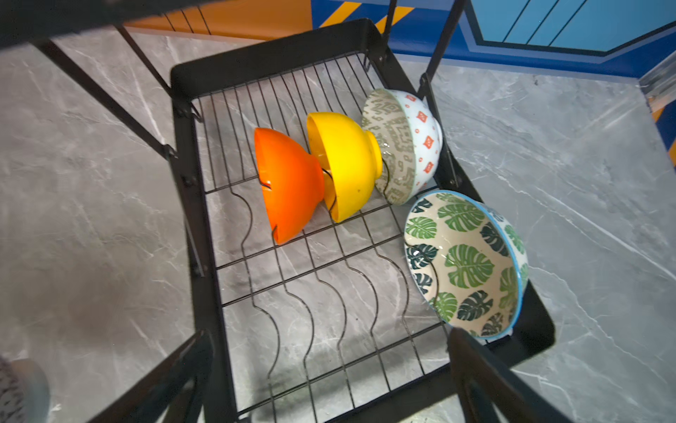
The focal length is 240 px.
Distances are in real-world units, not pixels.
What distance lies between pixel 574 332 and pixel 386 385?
0.213 m

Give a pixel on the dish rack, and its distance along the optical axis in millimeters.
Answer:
[277,55], 339 millimeters

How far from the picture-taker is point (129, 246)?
11.50 inches

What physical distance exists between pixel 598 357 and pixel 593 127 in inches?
11.72

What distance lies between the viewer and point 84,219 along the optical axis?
305 millimetres

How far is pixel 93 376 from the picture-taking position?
0.245 metres

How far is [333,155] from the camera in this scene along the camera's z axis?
203mm

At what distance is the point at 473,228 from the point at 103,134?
508mm

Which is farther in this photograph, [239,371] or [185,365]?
[239,371]

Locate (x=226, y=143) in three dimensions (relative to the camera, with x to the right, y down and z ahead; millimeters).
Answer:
(-151, -86, 344)

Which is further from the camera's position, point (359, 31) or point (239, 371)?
point (359, 31)

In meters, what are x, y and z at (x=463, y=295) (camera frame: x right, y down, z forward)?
(0.135, 0.084, 0.241)

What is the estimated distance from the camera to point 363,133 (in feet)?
0.736

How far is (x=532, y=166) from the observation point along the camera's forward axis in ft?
1.077

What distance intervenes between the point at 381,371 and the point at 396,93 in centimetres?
25.8

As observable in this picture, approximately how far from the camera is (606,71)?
0.408 metres

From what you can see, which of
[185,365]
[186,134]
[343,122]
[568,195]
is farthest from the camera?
[568,195]

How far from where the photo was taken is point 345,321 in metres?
0.261
